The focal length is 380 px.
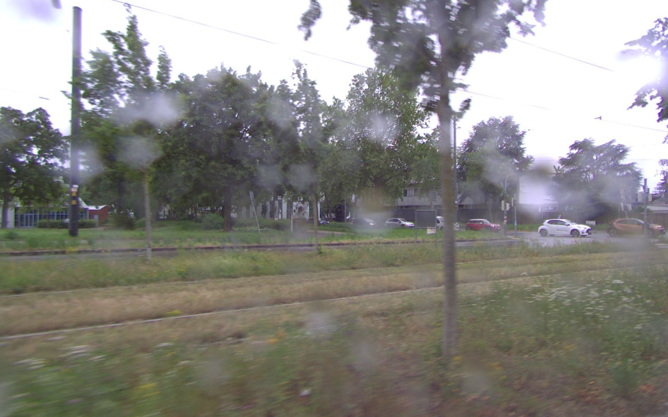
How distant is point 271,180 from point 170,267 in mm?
19042

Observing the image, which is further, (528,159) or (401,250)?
(528,159)

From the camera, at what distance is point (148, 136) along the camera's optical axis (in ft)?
34.7

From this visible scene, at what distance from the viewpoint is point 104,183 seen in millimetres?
27983

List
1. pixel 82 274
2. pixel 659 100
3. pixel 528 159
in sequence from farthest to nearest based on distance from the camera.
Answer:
1. pixel 528 159
2. pixel 82 274
3. pixel 659 100

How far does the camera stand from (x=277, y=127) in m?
12.6

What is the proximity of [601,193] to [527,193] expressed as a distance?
12.7m

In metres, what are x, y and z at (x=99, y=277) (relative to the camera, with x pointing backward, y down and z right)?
(-8.35, 1.47, -5.17)

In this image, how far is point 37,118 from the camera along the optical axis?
29969mm

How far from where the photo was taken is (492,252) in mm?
14665

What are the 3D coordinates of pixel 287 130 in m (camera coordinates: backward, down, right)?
(-12.40, -2.44, -1.50)

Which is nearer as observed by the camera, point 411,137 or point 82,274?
point 82,274

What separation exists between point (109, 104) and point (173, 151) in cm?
2013

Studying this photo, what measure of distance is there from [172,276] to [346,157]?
33661mm

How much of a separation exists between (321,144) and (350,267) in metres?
4.21

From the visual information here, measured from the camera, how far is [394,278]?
837cm

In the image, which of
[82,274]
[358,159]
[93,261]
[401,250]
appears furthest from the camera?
[358,159]

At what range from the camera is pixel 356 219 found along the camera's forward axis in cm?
5153

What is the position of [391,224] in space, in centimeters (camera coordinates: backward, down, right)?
(-4548, 182, 693)

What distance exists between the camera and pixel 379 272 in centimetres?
899

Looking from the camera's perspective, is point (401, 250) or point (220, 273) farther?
point (401, 250)

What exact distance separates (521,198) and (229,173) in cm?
5664

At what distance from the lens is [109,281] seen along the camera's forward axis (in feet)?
26.7
